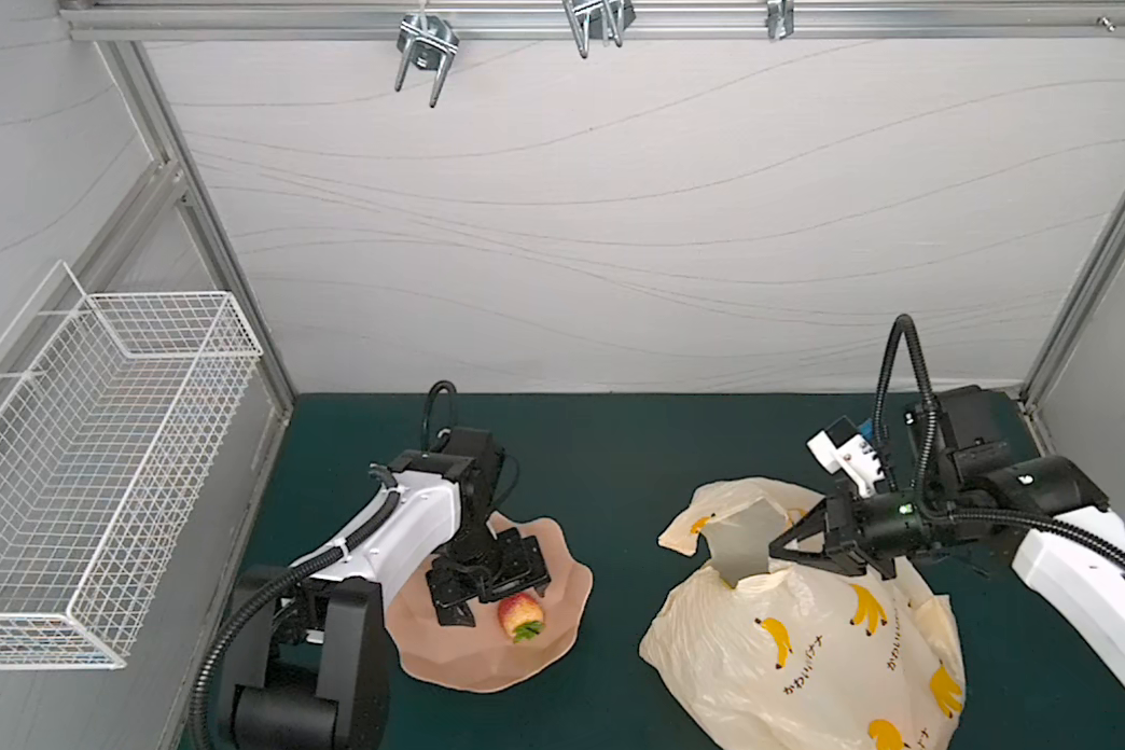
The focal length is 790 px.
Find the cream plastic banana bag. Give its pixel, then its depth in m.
(845, 693), 0.787 m
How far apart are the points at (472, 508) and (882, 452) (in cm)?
38.2
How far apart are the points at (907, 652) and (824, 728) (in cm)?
15.3
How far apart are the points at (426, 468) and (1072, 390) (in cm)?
100.9
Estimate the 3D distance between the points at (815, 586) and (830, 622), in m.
0.040
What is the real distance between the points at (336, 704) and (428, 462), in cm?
27.1
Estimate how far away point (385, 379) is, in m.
1.245
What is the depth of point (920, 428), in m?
0.650
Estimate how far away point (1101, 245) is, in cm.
106.9
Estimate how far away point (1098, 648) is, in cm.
52.0
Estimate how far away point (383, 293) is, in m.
1.130
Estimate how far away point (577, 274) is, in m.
1.109
